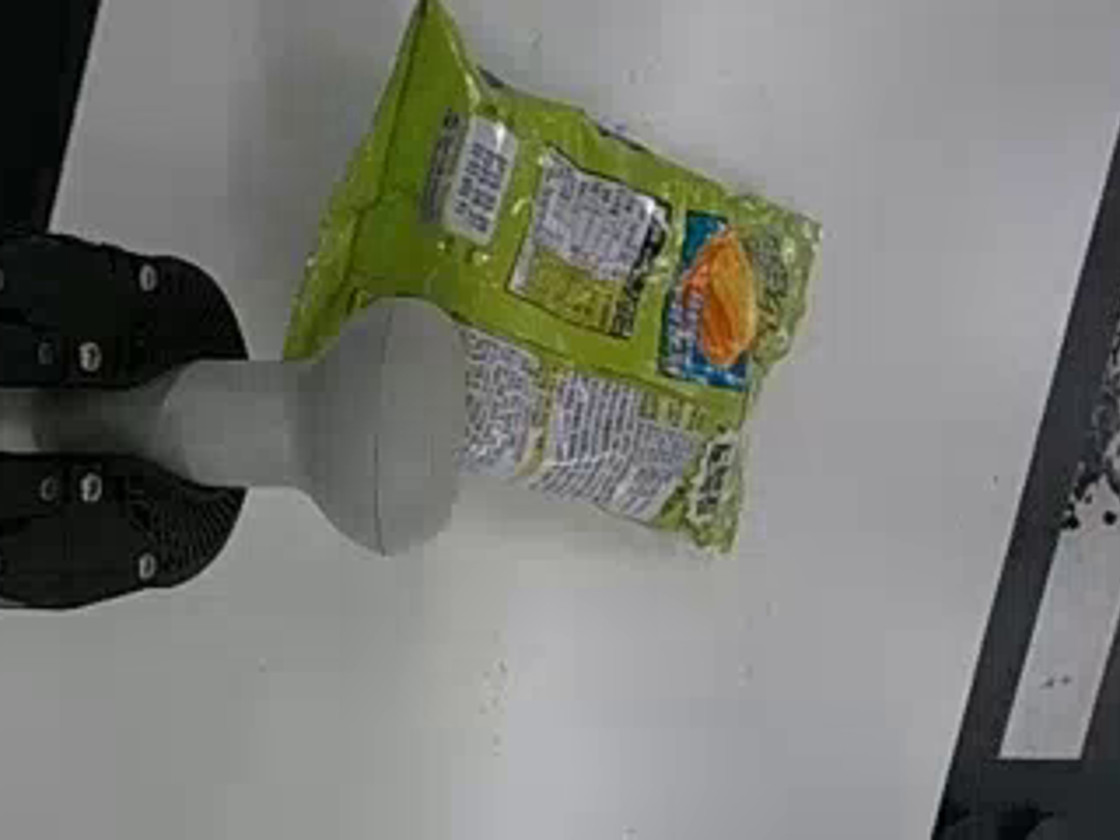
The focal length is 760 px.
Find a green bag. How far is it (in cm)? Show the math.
Pixel: (617, 274)
Edge pixels: (487, 472), (633, 142)
Size in pixels = sqrt((633 - 487)**2 + (472 - 142)**2) = 361 px
Real size ~ 14.4 cm
Depth = focal length * real size / size in pixels = 760 * 14.4 / 361 = 30.3 cm
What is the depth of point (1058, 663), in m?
2.021
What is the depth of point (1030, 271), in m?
0.492
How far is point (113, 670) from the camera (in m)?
0.286
